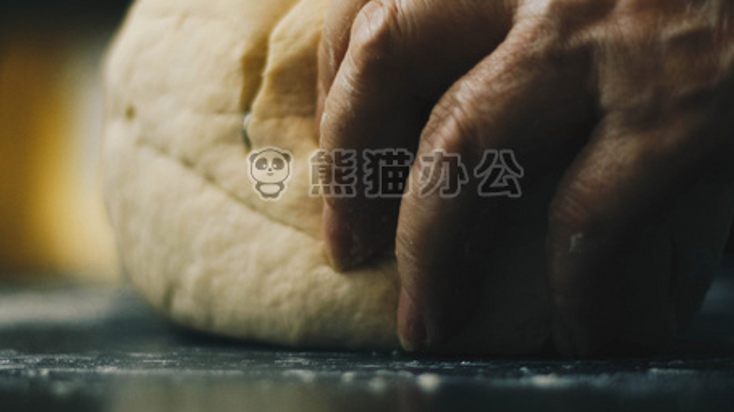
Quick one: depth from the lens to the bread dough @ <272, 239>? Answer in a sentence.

Looking through the camera, the bread dough @ <272, 239> is about 35.5 cm away.

